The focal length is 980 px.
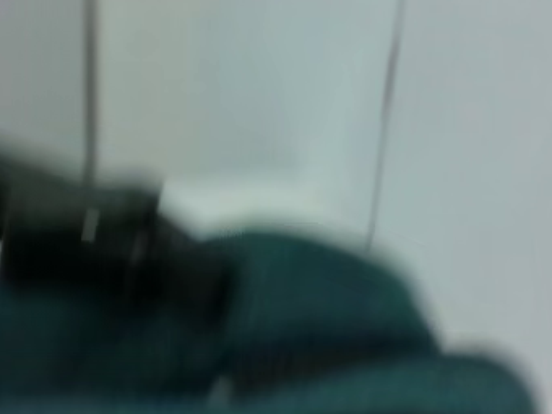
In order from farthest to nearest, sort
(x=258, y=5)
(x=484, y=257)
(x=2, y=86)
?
(x=2, y=86) > (x=258, y=5) > (x=484, y=257)

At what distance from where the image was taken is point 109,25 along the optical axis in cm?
135.7

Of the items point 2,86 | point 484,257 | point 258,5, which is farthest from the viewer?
point 2,86

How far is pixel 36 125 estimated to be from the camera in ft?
4.87

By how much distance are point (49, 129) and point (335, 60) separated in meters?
0.81

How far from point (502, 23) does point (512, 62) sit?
2.4 cm

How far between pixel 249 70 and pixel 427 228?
30.9 cm

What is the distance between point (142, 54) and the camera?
1235mm

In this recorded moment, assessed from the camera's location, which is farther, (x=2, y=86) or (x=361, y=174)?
(x=2, y=86)

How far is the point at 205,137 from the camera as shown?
1.08 metres

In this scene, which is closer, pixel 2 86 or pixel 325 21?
pixel 325 21

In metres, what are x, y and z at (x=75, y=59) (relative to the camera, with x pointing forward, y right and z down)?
(1.446, -0.297, -0.220)

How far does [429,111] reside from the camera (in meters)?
0.68

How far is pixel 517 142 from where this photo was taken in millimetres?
600

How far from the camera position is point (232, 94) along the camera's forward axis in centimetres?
98.7

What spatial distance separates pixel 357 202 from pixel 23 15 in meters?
0.79

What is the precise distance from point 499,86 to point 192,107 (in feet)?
1.78

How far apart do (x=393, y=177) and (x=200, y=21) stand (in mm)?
387

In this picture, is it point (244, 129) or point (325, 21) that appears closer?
point (325, 21)

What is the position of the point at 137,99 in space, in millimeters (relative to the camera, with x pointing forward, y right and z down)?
(1286, -183, -141)

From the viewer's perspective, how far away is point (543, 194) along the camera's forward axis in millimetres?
586

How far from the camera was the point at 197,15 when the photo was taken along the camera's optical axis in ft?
3.42

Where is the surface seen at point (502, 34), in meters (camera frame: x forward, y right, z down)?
(0.596, 0.135, -0.103)
